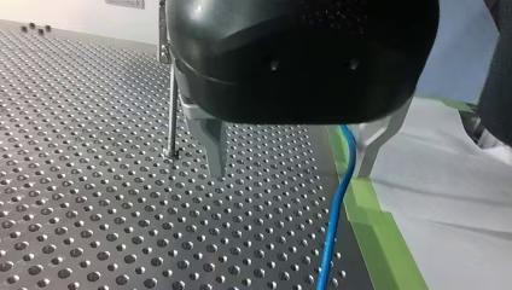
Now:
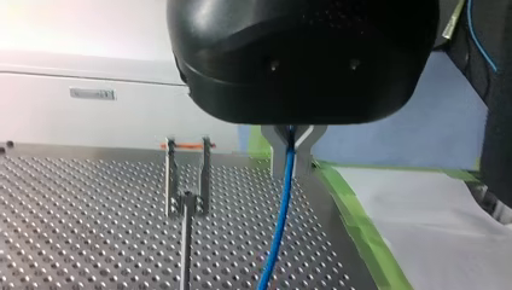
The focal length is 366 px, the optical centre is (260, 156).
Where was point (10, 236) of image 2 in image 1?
[43, 88]
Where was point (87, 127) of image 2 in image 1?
[119, 33]
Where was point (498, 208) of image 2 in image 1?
[482, 136]
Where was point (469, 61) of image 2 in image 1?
[499, 0]
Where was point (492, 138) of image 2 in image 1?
[495, 72]
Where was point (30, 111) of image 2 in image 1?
[69, 12]
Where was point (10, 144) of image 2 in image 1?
[47, 28]
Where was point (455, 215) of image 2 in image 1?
[437, 133]
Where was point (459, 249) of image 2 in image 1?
[426, 155]
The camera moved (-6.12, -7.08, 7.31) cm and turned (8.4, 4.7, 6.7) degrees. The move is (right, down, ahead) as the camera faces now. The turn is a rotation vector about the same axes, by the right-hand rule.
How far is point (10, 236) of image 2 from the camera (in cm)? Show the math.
Match in image 1: (43, 88)
Lens distortion: small
With the camera's turn undone = (43, 88) rotated by (-8.4, -4.7, -6.7) degrees = (-1, 169)
Disparity in y = 169 - 236 = -67 px
Pixels from centre = 169 - 156 = 13 px
Depth = (focal length * move down - pixels from centre * move ahead) / disparity = (366 * (-7.08) - 13 * 7.31) / (-67) = (-2591.28 - 95.03) / (-67) = -2686.31 / (-67) = 40.1 cm
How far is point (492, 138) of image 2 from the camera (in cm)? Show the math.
Match in image 1: (495, 72)
Lens distortion: small
With the camera's turn undone = (495, 72) rotated by (-8.4, -4.7, -6.7) degrees = (442, 106)
Disparity in x = 442 - 492 = -50 px
Pixels from centre = 442 - 260 = 182 px
Depth = (focal length * move right - pixels from centre * move ahead) / disparity = (366 * (-6.12) - 182 * 7.31) / (-50) = (-2239.92 - 1330.42) / (-50) = -3570.34 / (-50) = 71.4 cm
